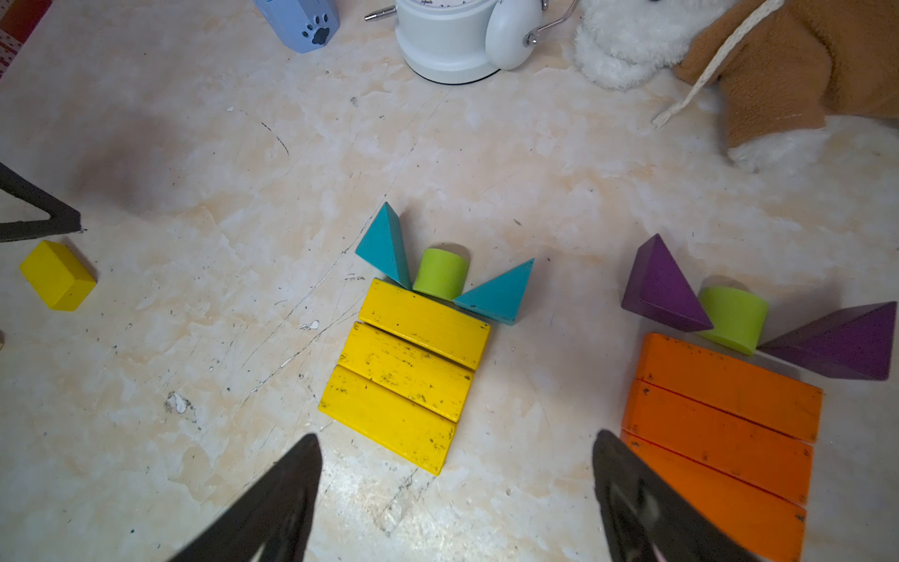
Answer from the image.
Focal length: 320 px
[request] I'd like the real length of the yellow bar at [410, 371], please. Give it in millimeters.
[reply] 88 millimeters
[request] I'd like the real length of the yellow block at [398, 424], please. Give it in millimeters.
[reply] 89 millimeters
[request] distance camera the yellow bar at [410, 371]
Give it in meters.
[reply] 0.208 meters
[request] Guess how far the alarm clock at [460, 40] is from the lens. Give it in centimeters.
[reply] 23.6 centimeters
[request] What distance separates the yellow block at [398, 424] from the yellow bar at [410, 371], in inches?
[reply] 1.2 inches
